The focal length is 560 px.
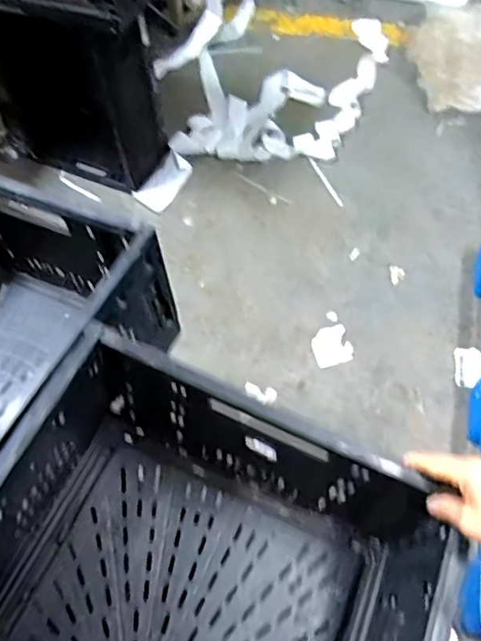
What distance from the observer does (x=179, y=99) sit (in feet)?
6.816

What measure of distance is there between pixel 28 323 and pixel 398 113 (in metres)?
1.584

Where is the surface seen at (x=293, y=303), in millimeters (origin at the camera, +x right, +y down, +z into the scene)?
(150, -49, 1591)

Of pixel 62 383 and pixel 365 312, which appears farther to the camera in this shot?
pixel 365 312

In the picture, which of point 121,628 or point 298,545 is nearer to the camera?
point 121,628

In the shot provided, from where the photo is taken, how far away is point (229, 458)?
25.80 inches

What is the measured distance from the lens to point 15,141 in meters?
1.947

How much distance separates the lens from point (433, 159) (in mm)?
1864

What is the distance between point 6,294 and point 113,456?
0.371 meters

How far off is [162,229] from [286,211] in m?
0.392

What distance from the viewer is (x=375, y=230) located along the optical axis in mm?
1746

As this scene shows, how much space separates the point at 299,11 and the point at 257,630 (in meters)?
2.474

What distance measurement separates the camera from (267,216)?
178.1cm

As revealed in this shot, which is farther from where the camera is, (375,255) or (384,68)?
(384,68)

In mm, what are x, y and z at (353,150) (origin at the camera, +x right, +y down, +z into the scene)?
(383, -572, 1908)

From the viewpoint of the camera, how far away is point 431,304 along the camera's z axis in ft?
5.099

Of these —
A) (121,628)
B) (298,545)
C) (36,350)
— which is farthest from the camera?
(36,350)

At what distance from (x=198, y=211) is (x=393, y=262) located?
2.030ft

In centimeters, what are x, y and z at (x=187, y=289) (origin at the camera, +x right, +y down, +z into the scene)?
(-15.1, -8.8, 161.1)

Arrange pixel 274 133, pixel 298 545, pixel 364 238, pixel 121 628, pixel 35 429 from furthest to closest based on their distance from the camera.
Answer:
pixel 274 133 → pixel 364 238 → pixel 298 545 → pixel 121 628 → pixel 35 429

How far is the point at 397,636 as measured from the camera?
507 millimetres

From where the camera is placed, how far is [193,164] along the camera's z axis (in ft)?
6.206

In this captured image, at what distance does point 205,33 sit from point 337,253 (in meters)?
1.115
